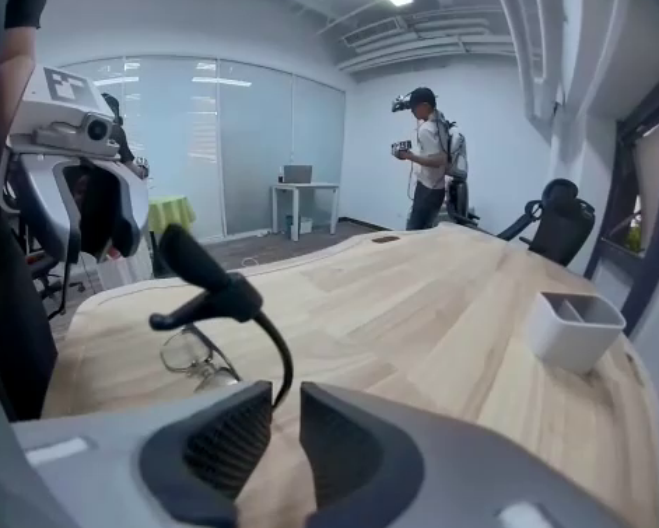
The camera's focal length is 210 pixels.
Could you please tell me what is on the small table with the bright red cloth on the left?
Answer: The cloth on the left is actually yellow-green rather than red, and I can't make out anything clearly on it.
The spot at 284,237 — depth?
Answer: 307 centimeters
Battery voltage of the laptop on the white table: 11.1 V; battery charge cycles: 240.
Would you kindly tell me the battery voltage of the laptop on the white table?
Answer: The laptop's battery voltage is 11.1 V.
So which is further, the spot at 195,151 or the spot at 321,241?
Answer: the spot at 321,241
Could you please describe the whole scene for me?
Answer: A wrist or hand-held gripper camera looks across a light wooden table in an office-like room, with its dark jaws at the bottom of the view. Eyeglasses, a black handle-like object and a pale divided container are on or above the table, and another gripper device with a camera is on the left. In the background, a person wearing a cap, head-mounted gear and a backpack stands near a white wall, and a laptop sits on a small white table.
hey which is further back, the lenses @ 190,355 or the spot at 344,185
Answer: the spot at 344,185
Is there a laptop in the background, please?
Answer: Yes, there is.
